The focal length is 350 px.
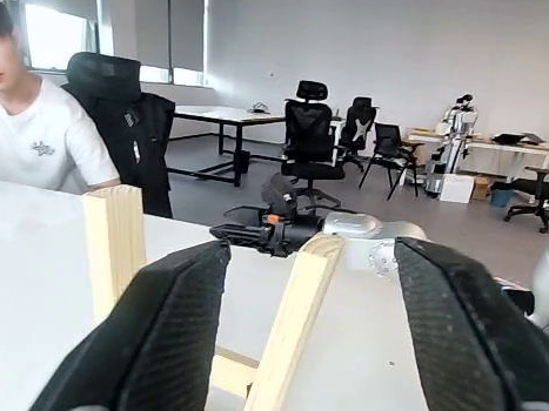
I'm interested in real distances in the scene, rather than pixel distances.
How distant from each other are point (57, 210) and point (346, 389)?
0.75 m

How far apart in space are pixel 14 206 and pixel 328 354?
0.78m

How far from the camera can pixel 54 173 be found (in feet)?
3.77

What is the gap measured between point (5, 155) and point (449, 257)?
4.349ft

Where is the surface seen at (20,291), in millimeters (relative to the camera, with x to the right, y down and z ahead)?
(-364, 125, 537)

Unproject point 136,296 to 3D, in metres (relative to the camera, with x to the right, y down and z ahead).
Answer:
(-0.025, 0.017, 0.067)

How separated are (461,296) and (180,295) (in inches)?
2.07

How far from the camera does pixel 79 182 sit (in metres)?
1.20

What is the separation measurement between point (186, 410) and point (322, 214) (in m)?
0.36

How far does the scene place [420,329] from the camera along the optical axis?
0.08 metres

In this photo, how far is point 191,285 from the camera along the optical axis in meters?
0.07

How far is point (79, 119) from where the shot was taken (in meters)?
1.14

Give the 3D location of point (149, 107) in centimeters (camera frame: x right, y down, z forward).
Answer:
(-47.4, -37.4, 143.2)

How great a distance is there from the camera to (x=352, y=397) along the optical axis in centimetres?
38.8

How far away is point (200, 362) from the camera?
7.8 centimetres

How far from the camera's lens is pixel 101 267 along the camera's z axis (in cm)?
27.4

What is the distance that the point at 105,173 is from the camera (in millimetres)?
1166
